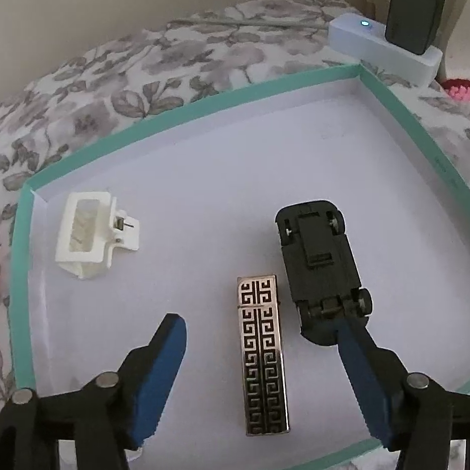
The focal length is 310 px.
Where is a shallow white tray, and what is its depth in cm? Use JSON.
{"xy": [19, 286], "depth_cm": 16.0}
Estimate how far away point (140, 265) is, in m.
0.181
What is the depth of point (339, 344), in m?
0.115
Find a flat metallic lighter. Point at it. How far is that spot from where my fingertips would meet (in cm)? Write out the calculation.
Where the fingertips would meet: at (262, 323), depth: about 12.9 cm
Flat metallic lighter: at (262, 354), depth: about 13.7 cm
Ahead = object depth - fingertip depth = 13.7 - 12.9 = 0.8 cm
Right of the fingertips: about 0.0 cm
Down from the fingertips: about 1.7 cm
Distance = sqrt(ahead^2 + right^2 + down^2) = sqrt(0.8^2 + 0.0^2 + 1.7^2) = 1.9 cm
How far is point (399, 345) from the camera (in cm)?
14.6
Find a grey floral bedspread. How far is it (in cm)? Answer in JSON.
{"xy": [162, 55], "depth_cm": 29.7}
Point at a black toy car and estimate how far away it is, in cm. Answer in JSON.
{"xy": [319, 266], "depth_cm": 14.4}
